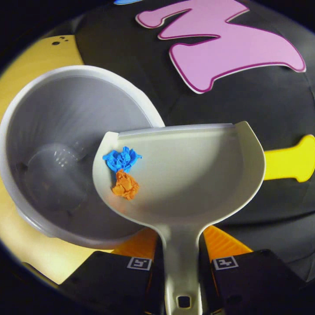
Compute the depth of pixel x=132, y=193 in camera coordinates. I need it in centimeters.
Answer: 16.1 cm
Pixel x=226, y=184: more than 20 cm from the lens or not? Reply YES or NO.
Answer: NO
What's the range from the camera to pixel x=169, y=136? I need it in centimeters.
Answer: 18.6 cm
